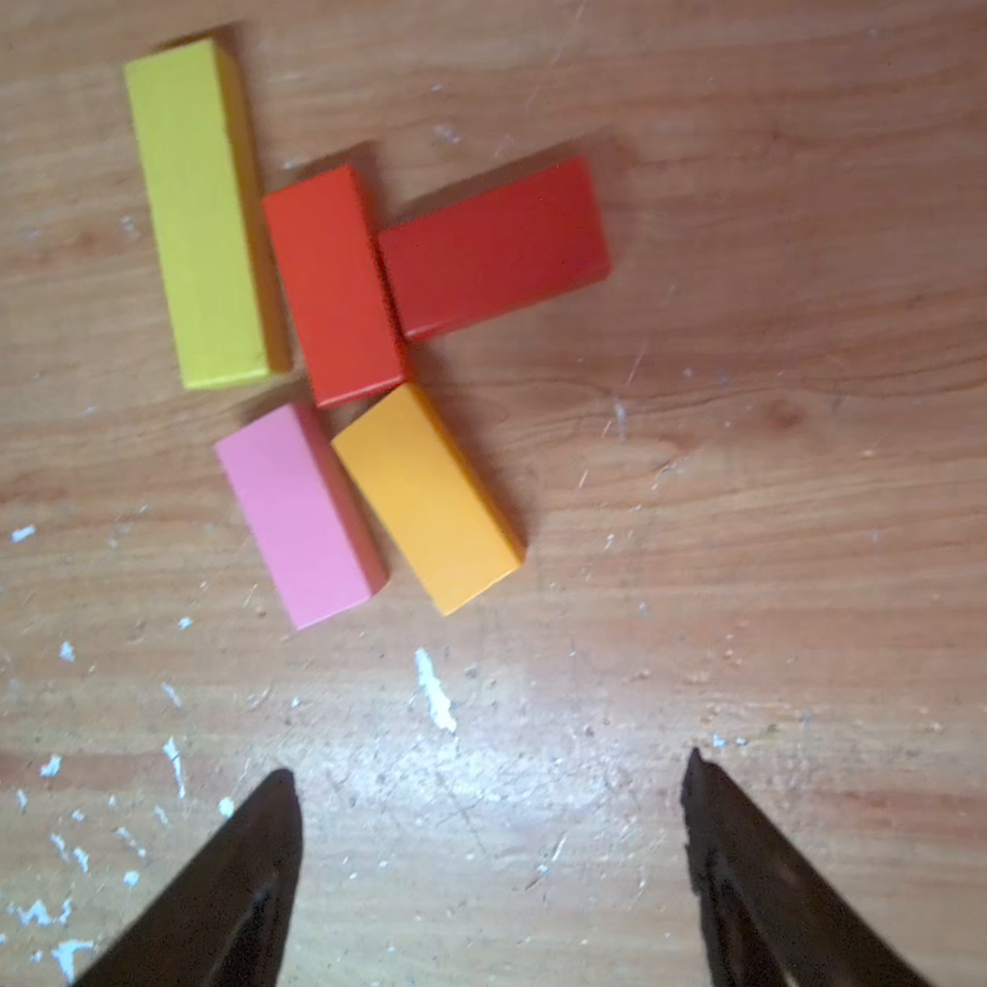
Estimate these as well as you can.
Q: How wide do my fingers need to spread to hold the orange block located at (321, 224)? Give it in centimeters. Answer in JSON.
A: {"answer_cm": 3.1}
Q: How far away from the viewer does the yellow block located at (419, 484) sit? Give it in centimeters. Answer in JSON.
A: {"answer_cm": 16.9}
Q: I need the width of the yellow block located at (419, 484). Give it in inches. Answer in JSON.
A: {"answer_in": 1.3}
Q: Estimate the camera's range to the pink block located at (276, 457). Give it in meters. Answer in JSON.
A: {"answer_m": 0.175}
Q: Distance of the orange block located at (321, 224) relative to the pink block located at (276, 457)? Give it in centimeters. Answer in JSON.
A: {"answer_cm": 6.8}
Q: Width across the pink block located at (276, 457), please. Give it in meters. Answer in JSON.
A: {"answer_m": 0.033}
